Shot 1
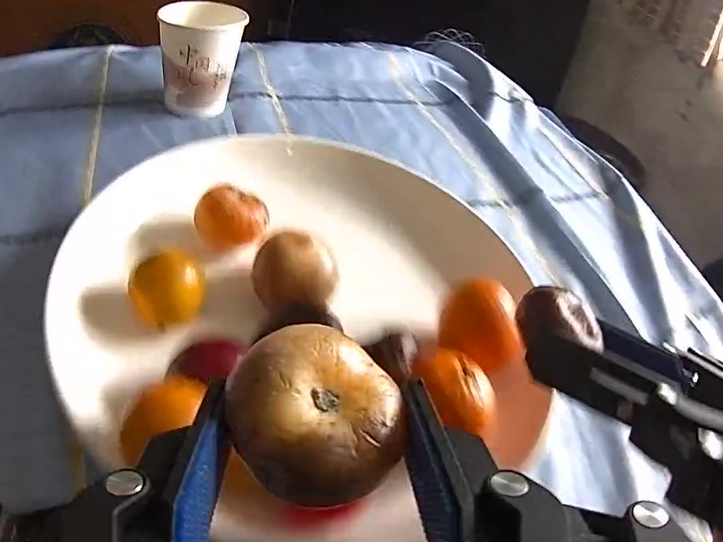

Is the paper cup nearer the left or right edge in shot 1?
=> Left.
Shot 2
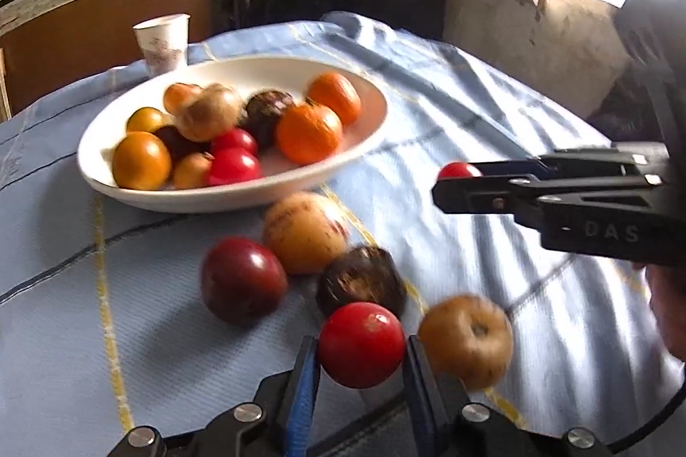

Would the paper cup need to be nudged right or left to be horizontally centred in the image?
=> Right.
